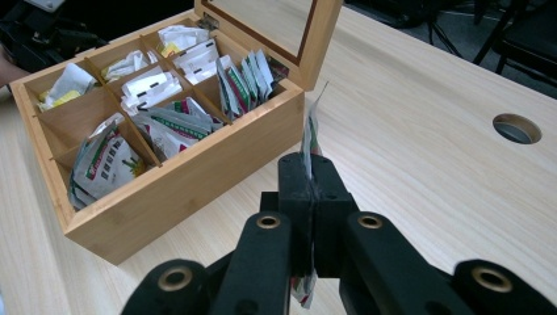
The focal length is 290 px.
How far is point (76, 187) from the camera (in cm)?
21.4
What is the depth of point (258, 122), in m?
0.266
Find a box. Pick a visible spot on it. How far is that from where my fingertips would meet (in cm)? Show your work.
Where the fingertips would meet: at (300, 174), depth: about 11.2 cm
Box: at (121, 223), depth: about 23.0 cm
Ahead = object depth - fingertip depth = 23.0 - 11.2 = 11.8 cm
Right of the fingertips: about -13.5 cm
Down from the fingertips: about 4.7 cm
Straight-line distance = sqrt(ahead^2 + right^2 + down^2) = sqrt(11.8^2 + (-13.5)^2 + 4.7^2) = 18.5 cm
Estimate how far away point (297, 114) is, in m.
0.300
